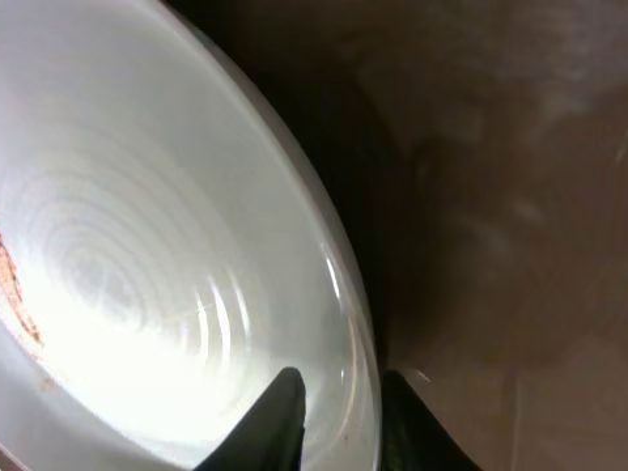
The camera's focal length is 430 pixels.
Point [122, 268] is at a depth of 5.1 in.
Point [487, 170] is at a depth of 2.9 in.
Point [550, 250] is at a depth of 2.9 in.
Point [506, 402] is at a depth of 3.6 in.
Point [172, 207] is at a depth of 4.4 in.
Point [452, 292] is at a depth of 3.4 in.
